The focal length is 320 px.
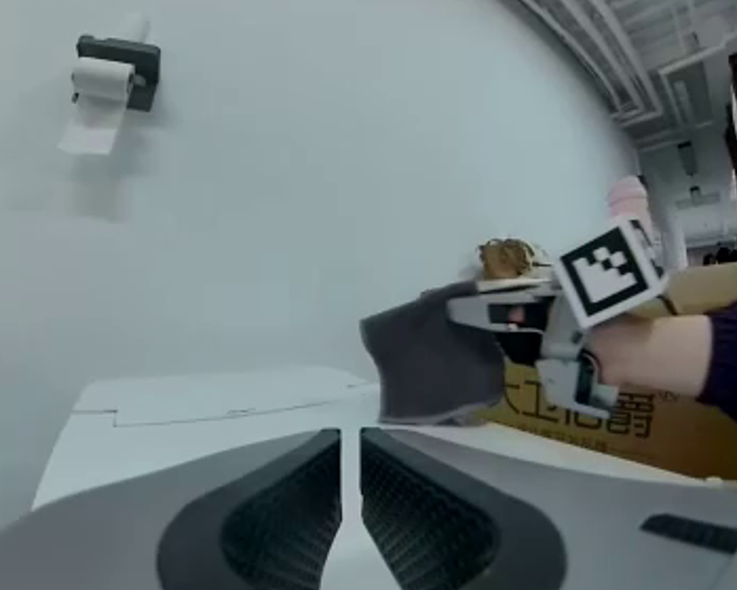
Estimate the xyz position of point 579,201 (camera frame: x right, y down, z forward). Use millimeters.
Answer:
(1248, -536, 1647)

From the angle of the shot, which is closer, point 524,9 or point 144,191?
point 144,191

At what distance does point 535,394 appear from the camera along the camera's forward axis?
593 mm

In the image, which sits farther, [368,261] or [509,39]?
[509,39]

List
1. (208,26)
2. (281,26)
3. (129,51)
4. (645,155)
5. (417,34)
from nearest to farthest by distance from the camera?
(129,51) → (208,26) → (281,26) → (417,34) → (645,155)

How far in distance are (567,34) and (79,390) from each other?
10.746 feet

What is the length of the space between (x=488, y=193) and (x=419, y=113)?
39.5cm

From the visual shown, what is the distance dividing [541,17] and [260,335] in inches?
108.76

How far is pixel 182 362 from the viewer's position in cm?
55.9

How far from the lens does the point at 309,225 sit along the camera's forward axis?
719mm

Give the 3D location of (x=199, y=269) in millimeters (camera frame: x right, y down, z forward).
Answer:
(-335, -48, 584)

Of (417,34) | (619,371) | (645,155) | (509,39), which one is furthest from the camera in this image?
(645,155)

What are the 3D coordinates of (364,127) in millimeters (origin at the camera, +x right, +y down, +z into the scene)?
(-10, -464, 819)

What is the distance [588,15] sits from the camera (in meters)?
1.631

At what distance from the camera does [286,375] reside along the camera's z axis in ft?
1.661

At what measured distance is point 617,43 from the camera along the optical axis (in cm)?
183.9

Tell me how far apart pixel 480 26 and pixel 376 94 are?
996mm

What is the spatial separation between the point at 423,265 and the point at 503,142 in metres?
0.761

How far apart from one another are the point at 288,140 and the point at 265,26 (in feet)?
1.167

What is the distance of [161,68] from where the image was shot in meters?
0.531

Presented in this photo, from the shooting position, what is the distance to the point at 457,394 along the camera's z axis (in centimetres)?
32.7

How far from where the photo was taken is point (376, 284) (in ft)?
2.667

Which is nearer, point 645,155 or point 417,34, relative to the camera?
point 417,34
